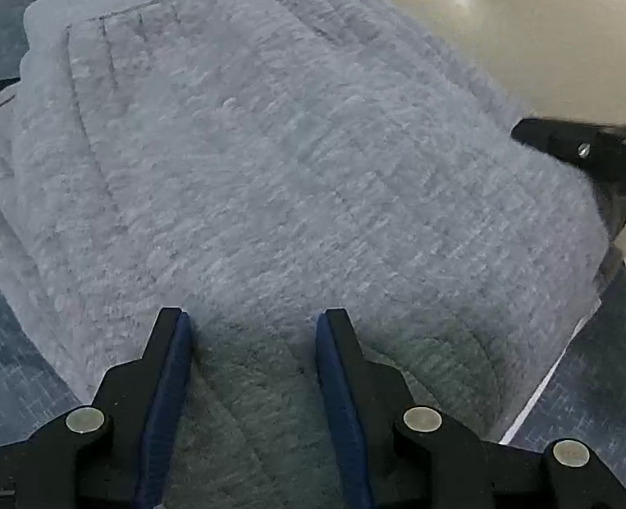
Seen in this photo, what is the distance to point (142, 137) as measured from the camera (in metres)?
0.15

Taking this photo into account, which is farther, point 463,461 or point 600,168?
point 600,168

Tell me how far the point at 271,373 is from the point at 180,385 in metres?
0.03

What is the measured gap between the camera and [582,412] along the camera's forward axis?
30.1 centimetres

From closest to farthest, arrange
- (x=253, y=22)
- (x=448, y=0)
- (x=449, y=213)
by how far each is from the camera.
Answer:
1. (x=449, y=213)
2. (x=253, y=22)
3. (x=448, y=0)

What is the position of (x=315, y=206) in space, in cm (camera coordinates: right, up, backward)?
(0.1, 1.4, -14.8)

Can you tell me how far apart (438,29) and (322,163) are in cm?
31.4

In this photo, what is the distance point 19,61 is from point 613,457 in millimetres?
622

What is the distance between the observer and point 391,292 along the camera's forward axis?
0.14 meters

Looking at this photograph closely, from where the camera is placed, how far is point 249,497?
0.10m

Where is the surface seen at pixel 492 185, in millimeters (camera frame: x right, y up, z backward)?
(62, 22, -163)

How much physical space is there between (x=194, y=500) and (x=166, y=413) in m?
0.03

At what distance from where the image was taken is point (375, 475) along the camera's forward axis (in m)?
0.07

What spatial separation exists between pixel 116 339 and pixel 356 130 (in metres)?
0.10

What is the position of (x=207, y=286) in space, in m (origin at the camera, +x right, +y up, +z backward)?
(-0.028, -0.009, -0.131)

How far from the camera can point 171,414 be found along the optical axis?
0.303 ft

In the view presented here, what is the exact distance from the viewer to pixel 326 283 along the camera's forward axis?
136 mm

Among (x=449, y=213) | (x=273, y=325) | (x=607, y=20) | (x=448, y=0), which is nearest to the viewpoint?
(x=273, y=325)

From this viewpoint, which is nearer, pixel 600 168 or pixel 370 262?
pixel 370 262

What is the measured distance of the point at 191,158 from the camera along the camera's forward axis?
153 mm

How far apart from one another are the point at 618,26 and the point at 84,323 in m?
0.39

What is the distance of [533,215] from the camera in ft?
0.53

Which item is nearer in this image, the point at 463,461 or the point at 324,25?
the point at 463,461
